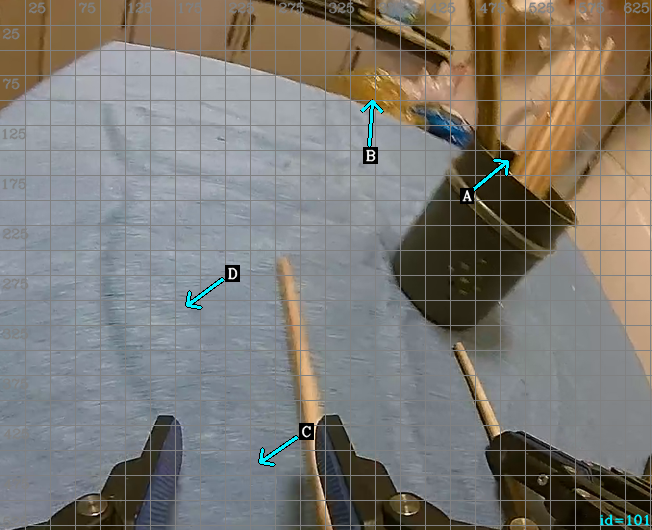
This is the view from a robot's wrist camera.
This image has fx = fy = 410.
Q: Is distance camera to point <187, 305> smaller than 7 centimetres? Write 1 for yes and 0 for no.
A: 0
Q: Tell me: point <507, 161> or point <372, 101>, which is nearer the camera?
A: point <507, 161>
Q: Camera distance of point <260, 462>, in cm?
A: 13.5
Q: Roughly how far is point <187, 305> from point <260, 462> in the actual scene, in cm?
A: 7.7
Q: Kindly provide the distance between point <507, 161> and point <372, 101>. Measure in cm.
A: 54.3
